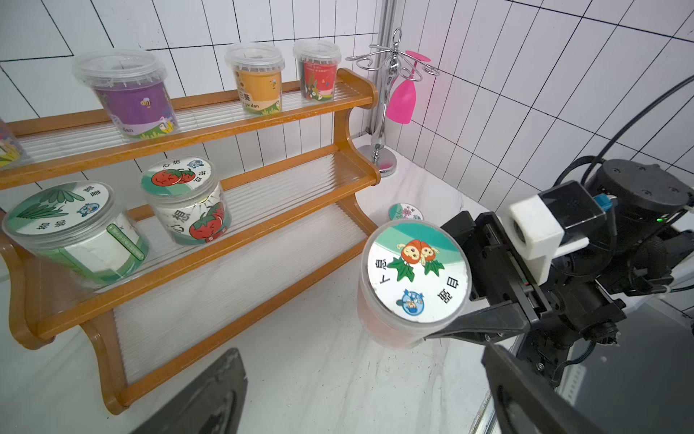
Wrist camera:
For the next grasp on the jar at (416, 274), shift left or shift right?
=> right
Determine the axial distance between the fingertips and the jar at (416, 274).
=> 7.5 cm
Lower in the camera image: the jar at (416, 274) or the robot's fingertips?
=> the robot's fingertips
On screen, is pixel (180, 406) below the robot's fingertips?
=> yes
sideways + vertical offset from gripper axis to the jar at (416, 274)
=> 4.1 cm right, then 2.4 cm down
